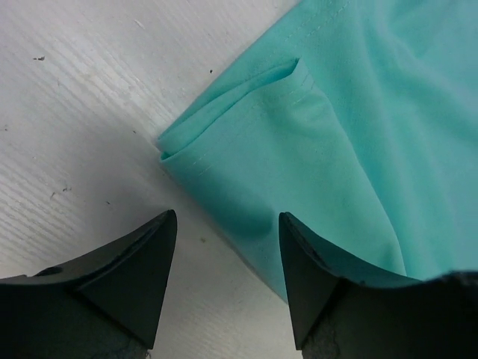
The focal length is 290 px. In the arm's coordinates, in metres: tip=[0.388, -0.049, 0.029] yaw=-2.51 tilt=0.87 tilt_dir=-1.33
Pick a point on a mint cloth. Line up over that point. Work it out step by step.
Mint cloth: at (340, 123)
Where the gripper would land: (222, 213)
Error right in the picture: about 0.079 m
Error up in the picture: about 0.051 m
Picture right, in the arm's axes = (cos(yaw), sin(yaw)) = (cos(-2.51), sin(-2.51)) = (-0.807, -0.590)
Picture up, in the arm's axes = (-sin(yaw), cos(yaw)) = (0.590, -0.807)
Move = error right * picture right + error up * picture up = 0.079 * (-0.807, -0.590) + 0.051 * (0.590, -0.807) = (-0.034, -0.088) m
New position = tip + move = (0.388, -0.049) + (-0.034, -0.088) = (0.354, -0.137) m
Length of the move = sqrt((-0.034)^2 + (-0.088)^2) = 0.094 m
Lined up before moving (within 0.02 m)? 0.094 >= 0.02, so no
